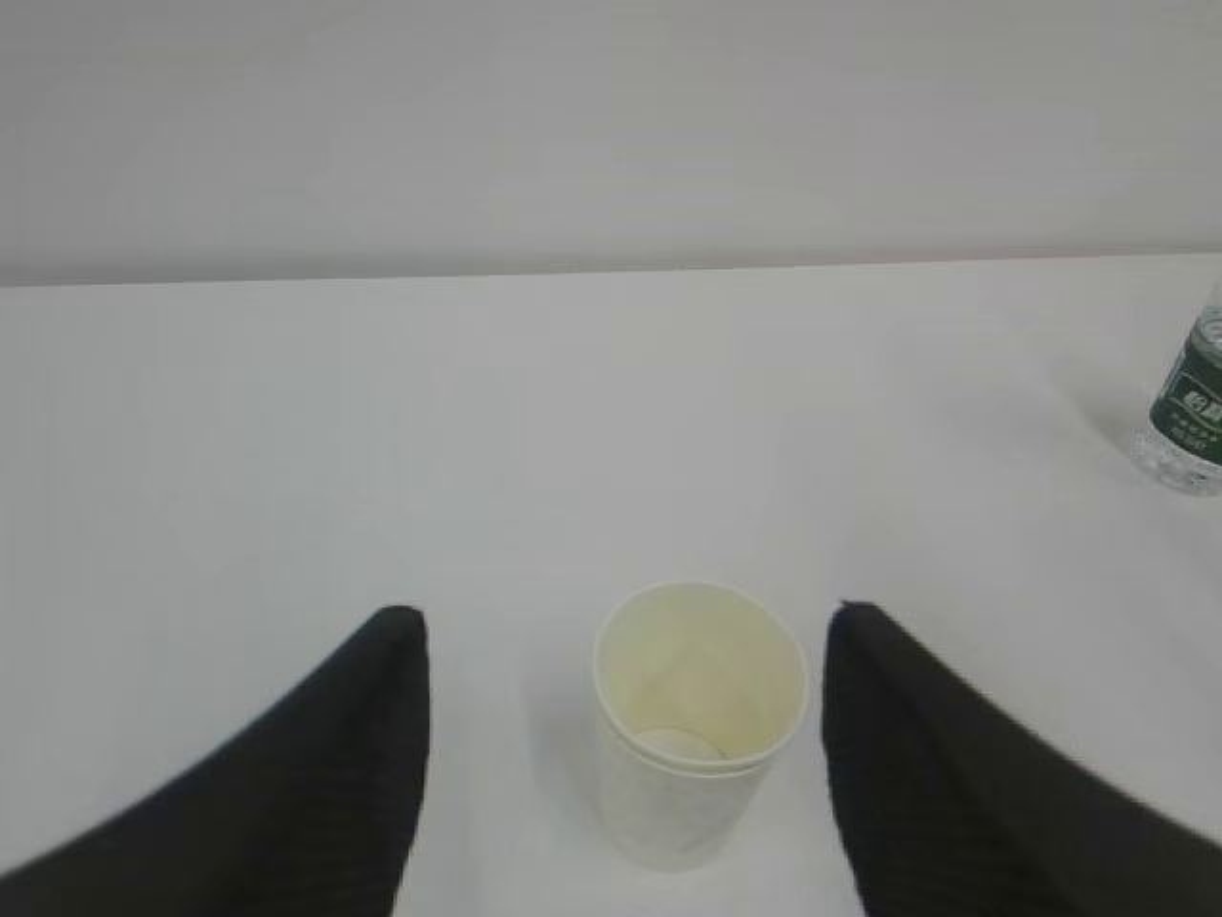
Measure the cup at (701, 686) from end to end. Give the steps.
Real span ≈ 9.8 cm
Edges: (697, 584), (709, 859)
Span in the image = √((709 - 697)² + (859 - 584)²) = 275 px
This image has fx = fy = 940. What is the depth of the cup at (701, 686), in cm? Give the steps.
Distance = focal length · real span / span in the image = 940 · 9.8 / 275 = 33.5 cm
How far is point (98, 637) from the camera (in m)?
0.396
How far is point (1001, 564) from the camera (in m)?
0.476
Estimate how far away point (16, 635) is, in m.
0.394
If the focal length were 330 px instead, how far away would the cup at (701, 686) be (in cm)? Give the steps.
Distance = focal length · real span / span in the image = 330 · 9.8 / 275 = 11.8 cm
